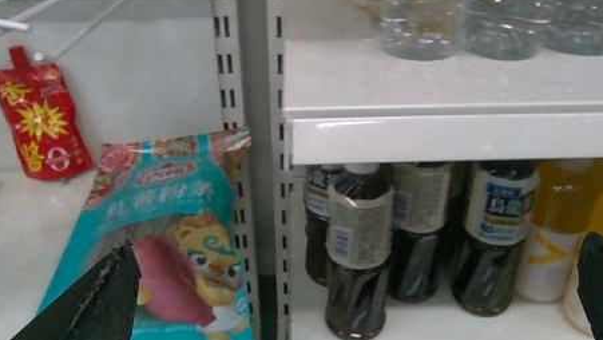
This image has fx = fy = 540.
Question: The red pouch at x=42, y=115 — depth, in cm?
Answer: 68.5cm

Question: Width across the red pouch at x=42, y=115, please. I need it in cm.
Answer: 9.0cm

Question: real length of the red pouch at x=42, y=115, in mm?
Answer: 179mm

